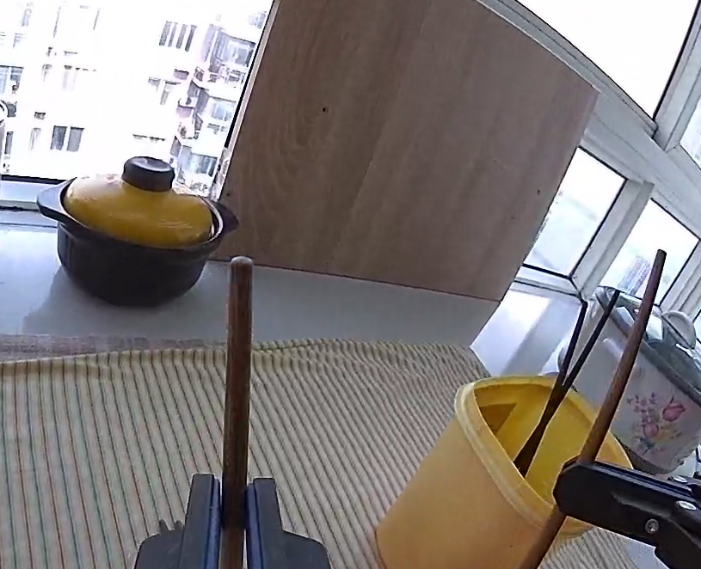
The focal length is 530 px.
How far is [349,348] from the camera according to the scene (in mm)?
551

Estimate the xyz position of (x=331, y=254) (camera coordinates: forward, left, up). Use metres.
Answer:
(0.687, 0.024, 0.038)

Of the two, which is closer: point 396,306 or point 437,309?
point 396,306

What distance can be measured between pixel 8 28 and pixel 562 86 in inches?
29.20

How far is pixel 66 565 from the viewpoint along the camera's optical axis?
233 mm

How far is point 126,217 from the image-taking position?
1.396 feet

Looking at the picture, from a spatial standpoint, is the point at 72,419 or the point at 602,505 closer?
the point at 602,505

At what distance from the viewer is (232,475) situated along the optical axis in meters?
0.107

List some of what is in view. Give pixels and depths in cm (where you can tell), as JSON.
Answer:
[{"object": "yellow container", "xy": [459, 529], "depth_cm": 28.4}, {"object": "floral pot", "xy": [674, 392], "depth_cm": 57.2}, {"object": "brown wooden chopstick", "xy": [236, 375]}, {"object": "yellow lid", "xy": [141, 237], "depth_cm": 43.1}, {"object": "leaning wooden board", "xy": [399, 160], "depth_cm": 66.0}]

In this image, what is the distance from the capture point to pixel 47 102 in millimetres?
512

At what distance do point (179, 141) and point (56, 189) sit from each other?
21.1 centimetres

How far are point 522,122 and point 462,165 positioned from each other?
0.409 ft

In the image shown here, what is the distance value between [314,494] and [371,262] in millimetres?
407

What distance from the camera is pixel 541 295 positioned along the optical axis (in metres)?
1.096

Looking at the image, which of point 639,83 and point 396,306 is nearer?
point 396,306

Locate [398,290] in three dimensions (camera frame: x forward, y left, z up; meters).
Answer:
(0.759, -0.069, -0.007)

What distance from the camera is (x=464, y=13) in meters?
0.592

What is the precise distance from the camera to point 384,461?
0.433 metres
